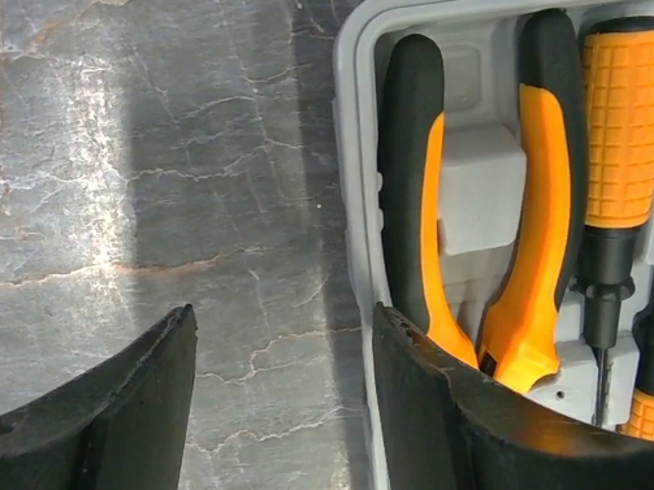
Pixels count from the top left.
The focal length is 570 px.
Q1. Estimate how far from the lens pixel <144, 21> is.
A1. 14 cm.

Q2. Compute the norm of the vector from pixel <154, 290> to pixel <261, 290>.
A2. Around 3 cm.

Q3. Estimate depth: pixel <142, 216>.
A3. Depth: 16 cm.

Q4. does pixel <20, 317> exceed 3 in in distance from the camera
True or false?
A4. True.

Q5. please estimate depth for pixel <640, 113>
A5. Roughly 14 cm.

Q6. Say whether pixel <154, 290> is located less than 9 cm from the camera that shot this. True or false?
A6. False.

